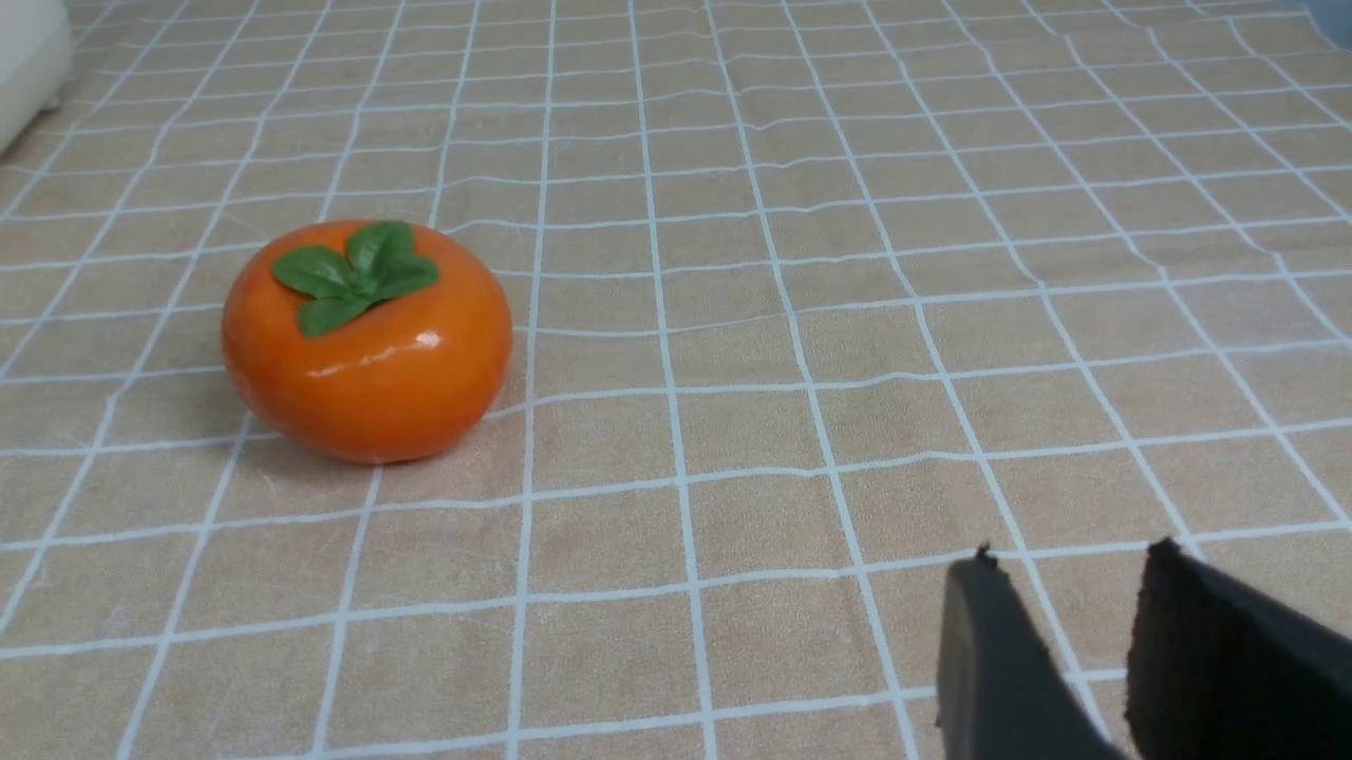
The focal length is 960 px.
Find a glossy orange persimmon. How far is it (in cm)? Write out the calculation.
Location: (365, 337)
Edges: (221, 342), (511, 342)
Size in pixels = 511 - 221 = 290 px
Actual size: about 8.4 cm
Distance from the camera = focal length * actual size / size in pixels = 960 * 8.4 / 290 = 27.8 cm
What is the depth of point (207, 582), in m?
0.278
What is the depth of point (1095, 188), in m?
0.417
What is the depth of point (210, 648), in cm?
26.2
